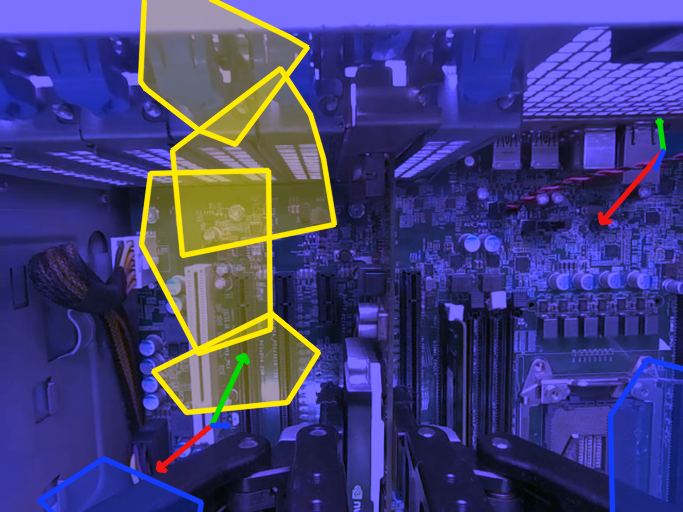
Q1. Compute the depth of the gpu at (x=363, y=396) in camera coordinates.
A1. ~0.133m.

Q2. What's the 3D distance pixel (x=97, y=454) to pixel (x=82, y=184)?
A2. ~0.119m.

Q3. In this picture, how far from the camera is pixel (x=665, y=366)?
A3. ~0.219m.

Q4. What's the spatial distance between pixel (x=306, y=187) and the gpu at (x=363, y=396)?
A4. ~0.112m.

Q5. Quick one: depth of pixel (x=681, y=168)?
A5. ~0.212m.

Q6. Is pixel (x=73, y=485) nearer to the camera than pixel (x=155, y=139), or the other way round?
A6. Pixel (x=155, y=139).

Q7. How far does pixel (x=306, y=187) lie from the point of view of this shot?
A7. ~0.208m.

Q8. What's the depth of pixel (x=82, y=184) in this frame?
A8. ~0.166m.

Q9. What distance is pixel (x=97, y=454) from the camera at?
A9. ~0.186m.

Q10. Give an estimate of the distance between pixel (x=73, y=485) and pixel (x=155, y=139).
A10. ~0.153m.

